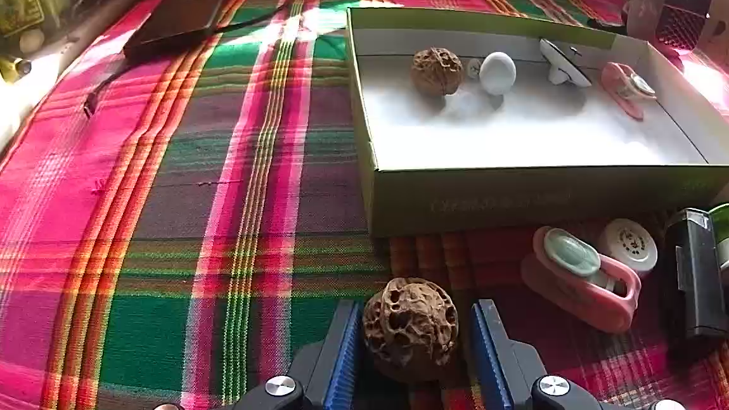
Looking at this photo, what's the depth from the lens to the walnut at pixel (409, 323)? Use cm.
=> 10.5 centimetres
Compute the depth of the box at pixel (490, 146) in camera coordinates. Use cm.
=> 19.4 centimetres
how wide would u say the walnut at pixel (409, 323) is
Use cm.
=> 2.8 centimetres
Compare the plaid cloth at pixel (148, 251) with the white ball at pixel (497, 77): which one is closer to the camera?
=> the plaid cloth
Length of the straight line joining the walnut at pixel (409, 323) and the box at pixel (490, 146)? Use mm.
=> 117 millimetres
